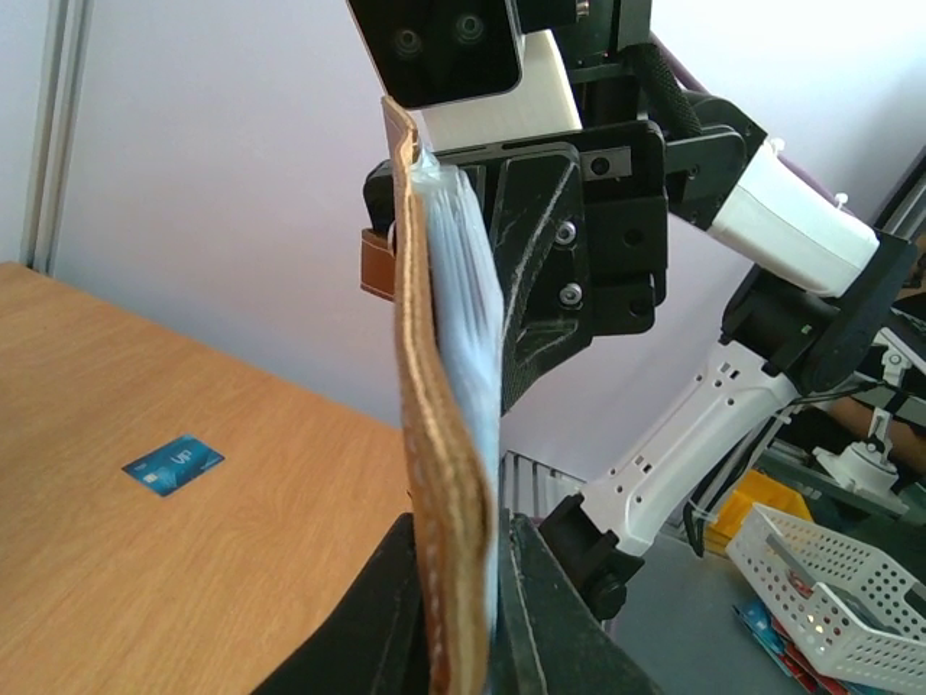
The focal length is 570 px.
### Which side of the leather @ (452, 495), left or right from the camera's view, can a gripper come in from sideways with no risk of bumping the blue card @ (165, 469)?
right

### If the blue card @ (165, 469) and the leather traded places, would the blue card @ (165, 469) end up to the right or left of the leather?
right

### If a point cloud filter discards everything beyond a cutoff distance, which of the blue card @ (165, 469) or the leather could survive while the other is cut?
the leather

